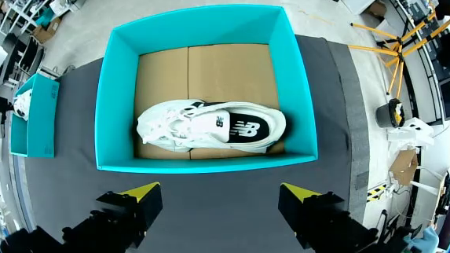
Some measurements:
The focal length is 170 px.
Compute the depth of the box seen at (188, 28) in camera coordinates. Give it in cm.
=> Approximately 31 centimetres.
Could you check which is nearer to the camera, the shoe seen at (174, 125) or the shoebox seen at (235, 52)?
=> The shoe sits closer.
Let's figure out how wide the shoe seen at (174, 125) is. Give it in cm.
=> Close to 7 centimetres.
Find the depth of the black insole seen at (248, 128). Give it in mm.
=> About 313 millimetres.
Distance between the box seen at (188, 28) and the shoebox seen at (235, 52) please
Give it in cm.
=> It comes to 13 centimetres.
